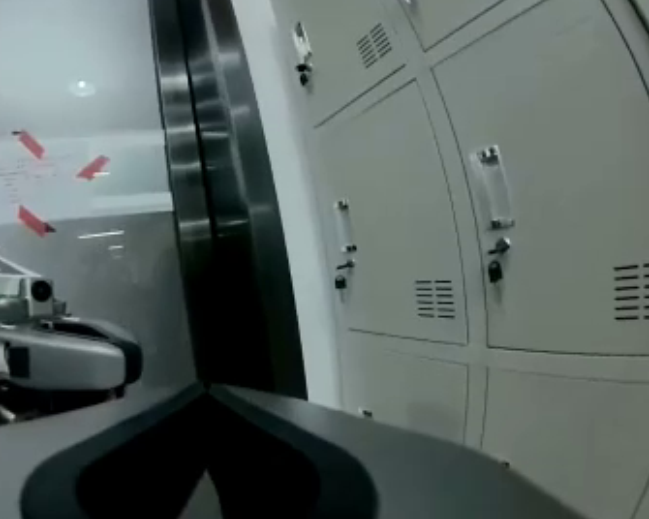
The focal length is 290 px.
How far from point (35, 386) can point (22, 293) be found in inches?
3.47

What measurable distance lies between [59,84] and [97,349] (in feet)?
2.811

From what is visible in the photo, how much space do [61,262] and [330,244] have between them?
0.632 m

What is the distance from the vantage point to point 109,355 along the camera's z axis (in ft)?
0.379

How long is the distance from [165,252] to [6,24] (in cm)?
90.2

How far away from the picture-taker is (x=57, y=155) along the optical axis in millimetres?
486

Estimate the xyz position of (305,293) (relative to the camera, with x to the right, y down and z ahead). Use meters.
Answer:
(-0.041, 0.075, 0.657)

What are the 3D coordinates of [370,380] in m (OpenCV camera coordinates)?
(0.106, 0.251, 0.621)

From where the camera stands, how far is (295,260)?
2.127 feet

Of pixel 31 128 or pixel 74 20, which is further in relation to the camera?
pixel 74 20

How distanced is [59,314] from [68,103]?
0.724 metres

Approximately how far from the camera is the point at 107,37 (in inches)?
22.54

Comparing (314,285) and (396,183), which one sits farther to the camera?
(314,285)

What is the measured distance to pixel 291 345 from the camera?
61.3 cm

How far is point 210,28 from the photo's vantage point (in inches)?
22.22

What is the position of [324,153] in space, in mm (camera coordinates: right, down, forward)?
(8, -229, 633)

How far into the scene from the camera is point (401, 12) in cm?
42.4

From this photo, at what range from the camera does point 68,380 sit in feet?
0.349

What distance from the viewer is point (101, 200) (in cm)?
55.8

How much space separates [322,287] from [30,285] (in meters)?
0.588

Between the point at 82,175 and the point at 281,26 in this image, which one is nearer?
the point at 82,175
